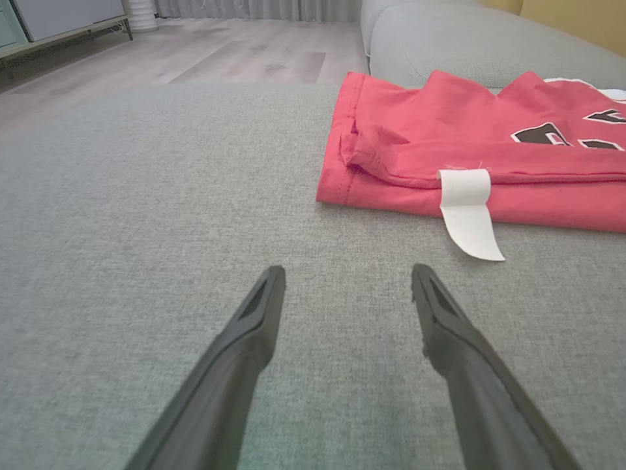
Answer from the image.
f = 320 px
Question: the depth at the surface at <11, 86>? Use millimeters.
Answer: 1681 millimeters.

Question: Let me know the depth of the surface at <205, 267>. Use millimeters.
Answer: 157 millimeters, roughly.

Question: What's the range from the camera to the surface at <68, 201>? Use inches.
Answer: The surface at <68, 201> sits about 8.1 inches away.

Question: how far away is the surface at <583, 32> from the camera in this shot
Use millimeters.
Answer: 869 millimeters or so.

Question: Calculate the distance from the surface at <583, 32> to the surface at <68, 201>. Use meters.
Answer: Best guess: 1.302 meters.

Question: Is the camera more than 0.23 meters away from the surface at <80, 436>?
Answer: nope

